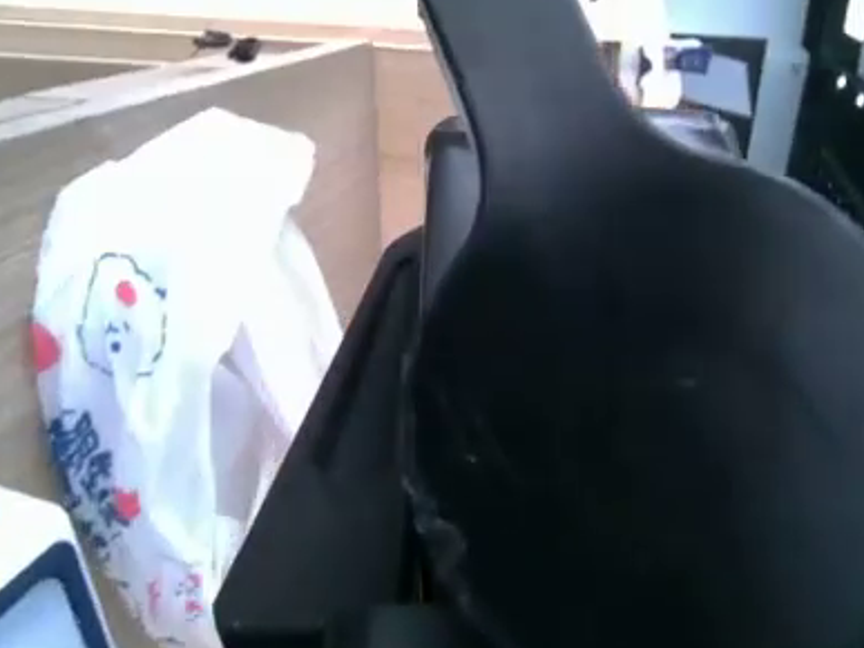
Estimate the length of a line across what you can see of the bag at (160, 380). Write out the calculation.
True span ~ 27.0 cm
Opposite edges: (100, 562), (247, 121)
Span in pixels = sqrt((247 - 100)**2 + (562 - 121)**2) = 465 px
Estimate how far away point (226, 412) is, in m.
0.538
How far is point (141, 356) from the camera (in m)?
0.363
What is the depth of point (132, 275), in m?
0.364
